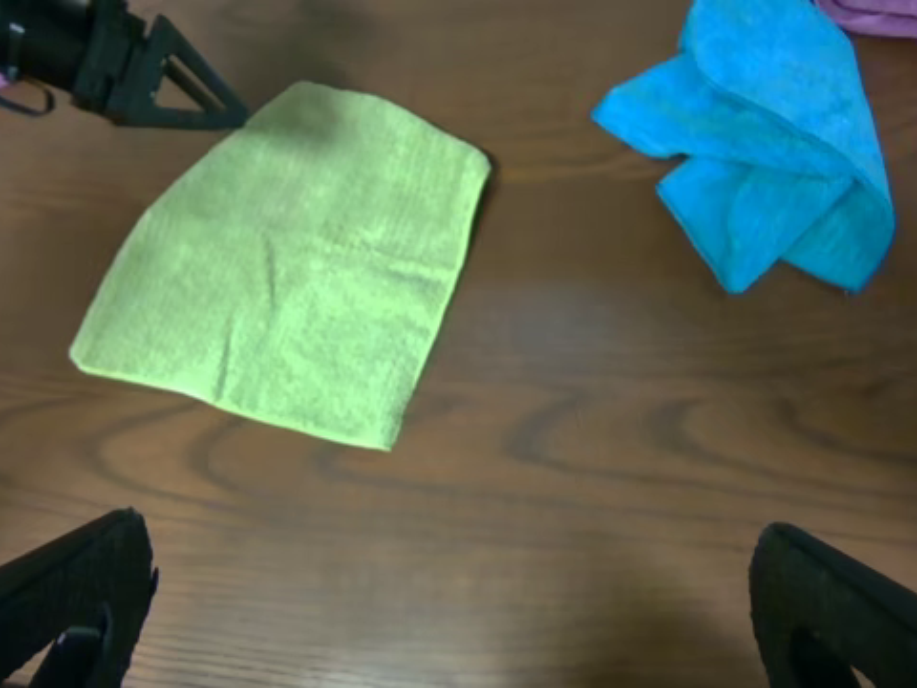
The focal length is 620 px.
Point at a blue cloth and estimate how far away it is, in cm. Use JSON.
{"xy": [751, 106], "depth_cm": 45.6}
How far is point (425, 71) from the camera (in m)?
0.56
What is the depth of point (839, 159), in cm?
41.7
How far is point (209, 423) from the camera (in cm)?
46.1
